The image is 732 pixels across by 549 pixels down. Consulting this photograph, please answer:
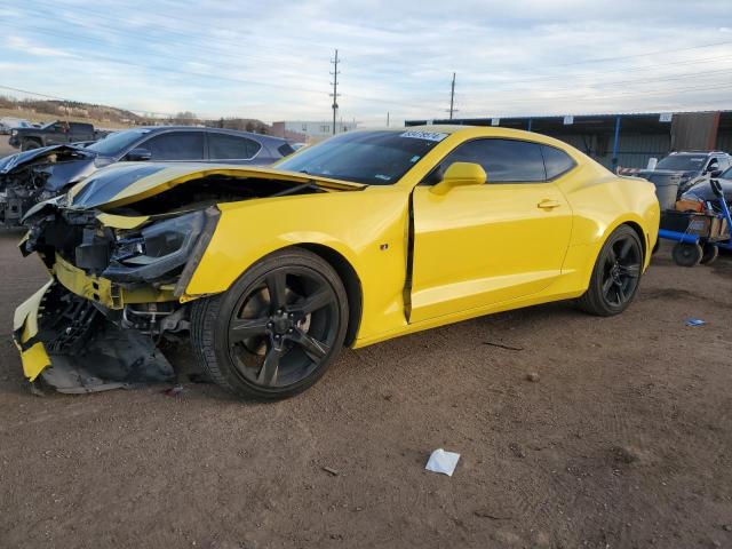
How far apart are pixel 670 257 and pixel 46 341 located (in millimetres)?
8042

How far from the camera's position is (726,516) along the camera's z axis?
236 centimetres

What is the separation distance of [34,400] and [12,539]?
3.92 feet

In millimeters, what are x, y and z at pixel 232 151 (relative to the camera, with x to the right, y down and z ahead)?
(-1996, -1842, 8852)

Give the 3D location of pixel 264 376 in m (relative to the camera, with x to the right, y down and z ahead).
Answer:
(-0.54, 0.55, 3.17)

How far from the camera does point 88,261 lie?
3.22 meters

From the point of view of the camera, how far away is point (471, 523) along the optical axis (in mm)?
2301

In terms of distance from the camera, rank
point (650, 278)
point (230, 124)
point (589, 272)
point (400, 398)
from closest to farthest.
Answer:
point (400, 398) < point (589, 272) < point (650, 278) < point (230, 124)

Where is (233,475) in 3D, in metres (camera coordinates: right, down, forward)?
(-0.57, 0.87, 2.56)

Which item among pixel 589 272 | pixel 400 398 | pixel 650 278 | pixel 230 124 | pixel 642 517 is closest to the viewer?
pixel 642 517

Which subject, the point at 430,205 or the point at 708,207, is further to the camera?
the point at 708,207

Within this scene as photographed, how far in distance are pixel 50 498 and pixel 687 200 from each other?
8.15m

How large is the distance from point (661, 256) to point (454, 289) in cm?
607

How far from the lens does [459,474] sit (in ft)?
8.66

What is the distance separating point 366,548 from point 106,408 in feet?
5.56

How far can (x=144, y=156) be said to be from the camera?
7.39 m

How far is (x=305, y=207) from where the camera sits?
3.15 m

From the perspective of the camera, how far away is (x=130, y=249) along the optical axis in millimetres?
2953

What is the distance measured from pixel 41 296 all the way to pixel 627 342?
411 cm

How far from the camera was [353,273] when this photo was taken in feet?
11.0

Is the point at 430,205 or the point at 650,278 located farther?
the point at 650,278

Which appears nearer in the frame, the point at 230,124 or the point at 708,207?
the point at 708,207

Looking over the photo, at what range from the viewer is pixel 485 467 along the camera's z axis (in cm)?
270
